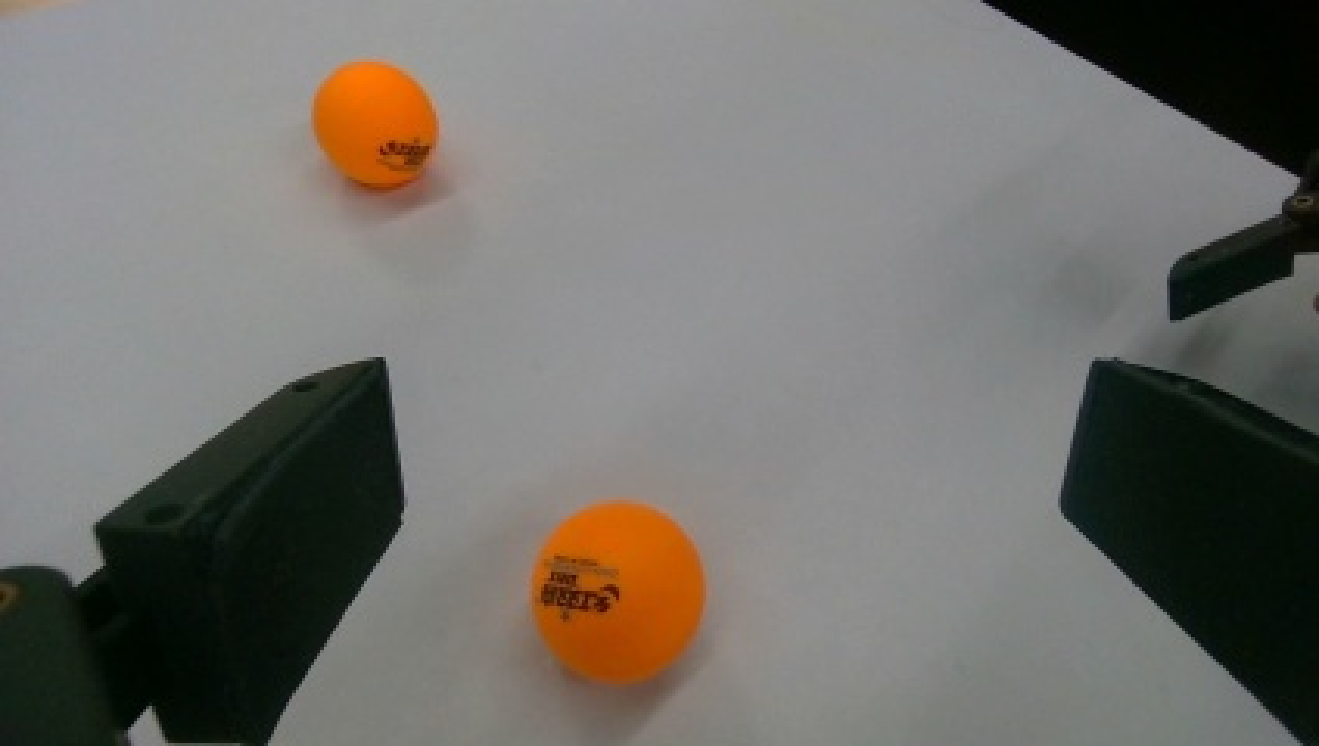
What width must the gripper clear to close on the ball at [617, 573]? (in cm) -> The ball at [617, 573] is approximately 3.7 cm in width.
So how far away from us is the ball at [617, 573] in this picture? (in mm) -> The ball at [617, 573] has a depth from the camera of 140 mm.
